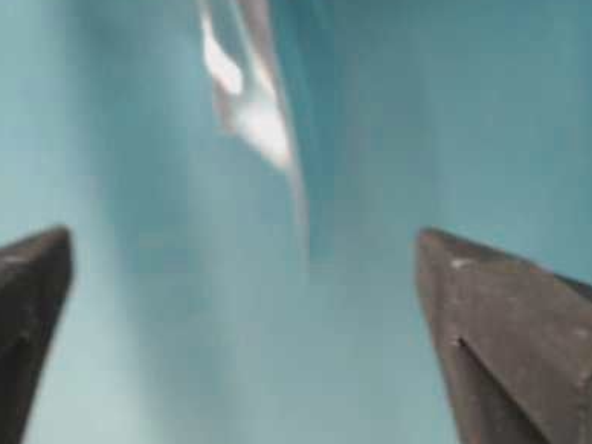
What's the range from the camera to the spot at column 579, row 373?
98 mm.

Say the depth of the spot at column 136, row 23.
339 mm.

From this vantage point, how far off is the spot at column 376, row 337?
378 mm.

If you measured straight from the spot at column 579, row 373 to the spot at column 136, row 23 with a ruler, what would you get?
268 mm.

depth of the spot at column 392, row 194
363 mm.

